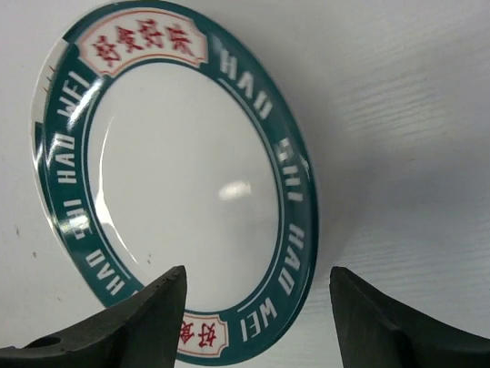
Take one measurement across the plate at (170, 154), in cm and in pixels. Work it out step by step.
Real size: about 20.8 cm
Edge pixels: (78, 20), (277, 339)
Apparent size = sqrt((277 - 78)^2 + (339 - 20)^2) = 376 px
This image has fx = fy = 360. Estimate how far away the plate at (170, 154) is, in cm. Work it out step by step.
Distance = focal length * real size / apparent size = 360 * 20.8 / 376 = 19.9 cm
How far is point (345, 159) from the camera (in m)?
0.182
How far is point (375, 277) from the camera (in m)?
0.193
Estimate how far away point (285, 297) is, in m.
0.190
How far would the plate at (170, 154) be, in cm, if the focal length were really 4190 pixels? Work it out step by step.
Distance = focal length * real size / apparent size = 4190 * 20.8 / 376 = 231.8 cm
